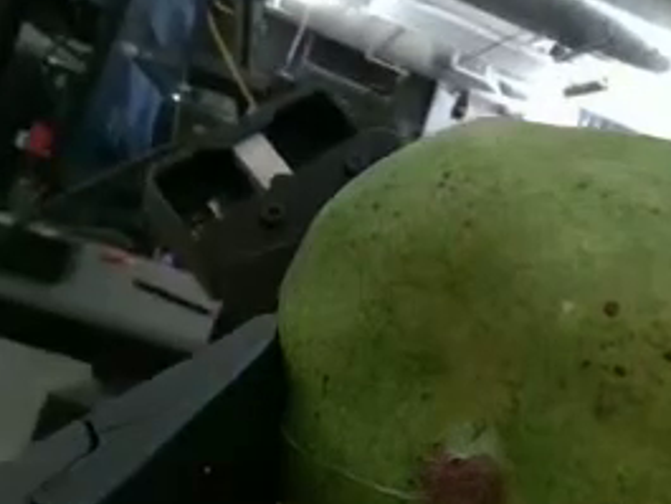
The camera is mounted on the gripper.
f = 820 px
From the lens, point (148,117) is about 124.1 cm away.
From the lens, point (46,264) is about 105.6 cm away.
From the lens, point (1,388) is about 364.7 cm away.
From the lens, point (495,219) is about 8.7 cm away.
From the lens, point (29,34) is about 109.0 cm away.
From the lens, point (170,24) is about 117.9 cm away.
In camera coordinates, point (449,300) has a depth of 8.6 cm.
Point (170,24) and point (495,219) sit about 116.2 cm from each other.
